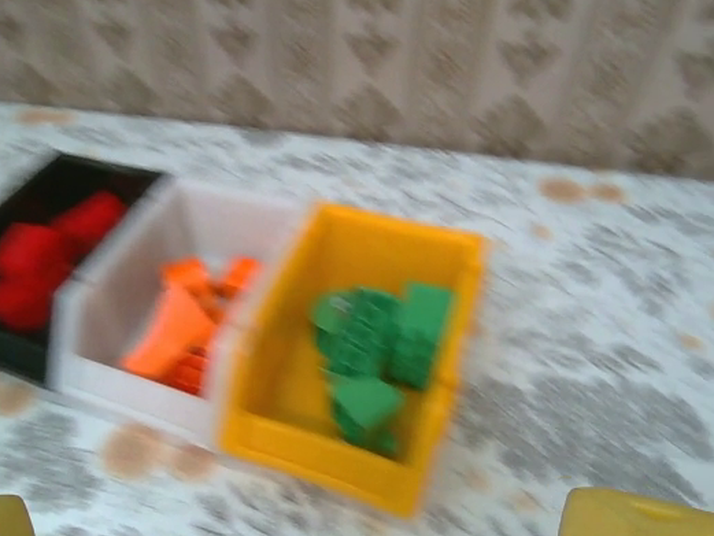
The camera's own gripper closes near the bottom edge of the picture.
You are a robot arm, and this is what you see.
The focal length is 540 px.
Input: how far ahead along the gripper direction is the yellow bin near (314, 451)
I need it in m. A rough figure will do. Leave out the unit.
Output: 0.17
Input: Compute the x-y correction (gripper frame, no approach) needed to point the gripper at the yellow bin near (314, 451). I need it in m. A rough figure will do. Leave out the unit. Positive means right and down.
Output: (0.01, 0.12)
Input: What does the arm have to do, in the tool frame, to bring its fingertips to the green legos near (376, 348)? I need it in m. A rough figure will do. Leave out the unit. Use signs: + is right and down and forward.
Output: (0.05, 0.09, 0.22)
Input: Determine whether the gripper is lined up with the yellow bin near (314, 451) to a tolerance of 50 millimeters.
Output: no
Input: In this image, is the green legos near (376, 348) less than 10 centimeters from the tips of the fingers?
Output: no
